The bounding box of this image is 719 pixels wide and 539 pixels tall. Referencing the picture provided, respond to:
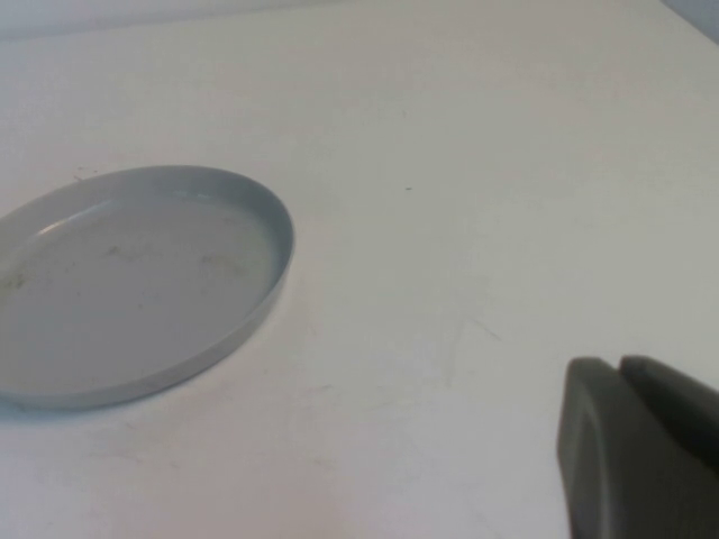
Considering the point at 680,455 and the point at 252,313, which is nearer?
the point at 680,455

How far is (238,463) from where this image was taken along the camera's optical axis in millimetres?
286

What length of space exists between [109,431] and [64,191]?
0.600 feet

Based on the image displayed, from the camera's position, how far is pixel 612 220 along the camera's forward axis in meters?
0.397

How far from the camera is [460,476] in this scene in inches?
10.83

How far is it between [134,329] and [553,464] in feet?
0.690

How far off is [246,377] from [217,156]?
211 mm

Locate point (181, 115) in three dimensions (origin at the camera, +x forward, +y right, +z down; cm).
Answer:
(52.9, -13.6, -13.1)

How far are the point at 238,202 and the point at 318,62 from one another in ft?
0.752

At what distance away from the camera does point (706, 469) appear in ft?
0.261

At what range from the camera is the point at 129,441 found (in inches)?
11.70

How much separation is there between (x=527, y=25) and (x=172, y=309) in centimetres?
44.6

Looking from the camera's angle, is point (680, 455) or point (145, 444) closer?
point (680, 455)

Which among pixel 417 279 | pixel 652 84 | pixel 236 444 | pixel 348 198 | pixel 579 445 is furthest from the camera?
pixel 652 84

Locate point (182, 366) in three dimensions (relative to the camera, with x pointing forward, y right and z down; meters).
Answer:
(0.314, -0.080, 0.038)

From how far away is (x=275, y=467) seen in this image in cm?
28.3

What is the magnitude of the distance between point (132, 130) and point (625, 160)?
1.152ft

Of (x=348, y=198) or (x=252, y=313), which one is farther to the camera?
(x=348, y=198)

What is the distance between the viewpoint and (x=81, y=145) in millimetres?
500

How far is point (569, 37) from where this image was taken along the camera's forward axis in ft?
1.967

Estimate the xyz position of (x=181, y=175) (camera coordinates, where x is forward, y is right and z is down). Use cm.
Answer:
(43.1, -11.1, -6.8)

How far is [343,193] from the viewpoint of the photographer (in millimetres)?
435

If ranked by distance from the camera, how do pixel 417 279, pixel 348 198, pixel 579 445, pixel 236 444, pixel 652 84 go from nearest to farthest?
pixel 579 445 < pixel 236 444 < pixel 417 279 < pixel 348 198 < pixel 652 84
